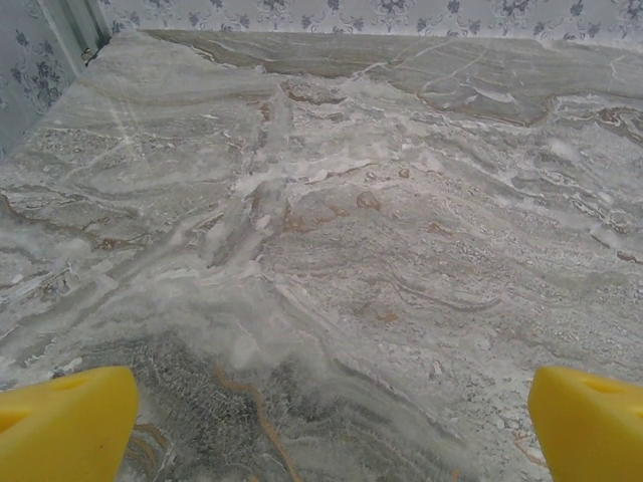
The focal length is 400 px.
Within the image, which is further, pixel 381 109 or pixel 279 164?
pixel 381 109

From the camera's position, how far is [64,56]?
0.38 metres

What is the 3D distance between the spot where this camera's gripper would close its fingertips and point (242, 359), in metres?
0.08

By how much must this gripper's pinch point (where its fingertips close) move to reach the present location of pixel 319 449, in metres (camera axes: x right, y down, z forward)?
(-0.002, 0.043, 0.052)

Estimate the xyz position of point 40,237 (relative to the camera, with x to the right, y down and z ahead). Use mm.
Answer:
(-148, -2, 207)

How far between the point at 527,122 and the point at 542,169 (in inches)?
2.03

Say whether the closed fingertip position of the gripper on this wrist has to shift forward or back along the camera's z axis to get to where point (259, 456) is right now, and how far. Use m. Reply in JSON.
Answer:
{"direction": "forward", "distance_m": 0.050}

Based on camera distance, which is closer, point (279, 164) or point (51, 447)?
point (51, 447)

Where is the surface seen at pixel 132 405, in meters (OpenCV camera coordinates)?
(-0.045, 0.039, 0.093)

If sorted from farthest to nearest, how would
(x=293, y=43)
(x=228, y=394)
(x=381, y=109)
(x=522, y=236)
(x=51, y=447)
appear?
(x=293, y=43)
(x=381, y=109)
(x=522, y=236)
(x=228, y=394)
(x=51, y=447)

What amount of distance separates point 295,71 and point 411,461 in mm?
286

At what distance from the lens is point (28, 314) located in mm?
178

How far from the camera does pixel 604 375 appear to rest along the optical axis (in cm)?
16.4

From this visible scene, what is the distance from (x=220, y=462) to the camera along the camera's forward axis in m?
0.14

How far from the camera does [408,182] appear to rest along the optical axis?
23.7 centimetres

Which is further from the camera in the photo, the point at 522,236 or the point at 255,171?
the point at 255,171

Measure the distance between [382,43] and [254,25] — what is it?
0.423 feet

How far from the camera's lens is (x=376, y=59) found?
33.4 cm

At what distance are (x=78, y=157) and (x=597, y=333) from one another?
0.30 meters

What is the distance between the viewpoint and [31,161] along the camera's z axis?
24.6 cm

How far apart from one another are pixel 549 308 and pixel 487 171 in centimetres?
9.6

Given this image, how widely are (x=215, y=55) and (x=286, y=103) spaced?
0.10 metres

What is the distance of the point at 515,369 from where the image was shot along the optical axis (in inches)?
6.50

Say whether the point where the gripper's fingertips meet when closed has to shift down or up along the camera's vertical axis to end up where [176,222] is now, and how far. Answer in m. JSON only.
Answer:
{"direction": "up", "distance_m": 0.045}

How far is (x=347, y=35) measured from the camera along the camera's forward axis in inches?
14.31

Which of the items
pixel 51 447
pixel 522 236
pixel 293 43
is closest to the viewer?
pixel 51 447

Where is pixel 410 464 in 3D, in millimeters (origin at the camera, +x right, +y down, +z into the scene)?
(33, 81, 142)
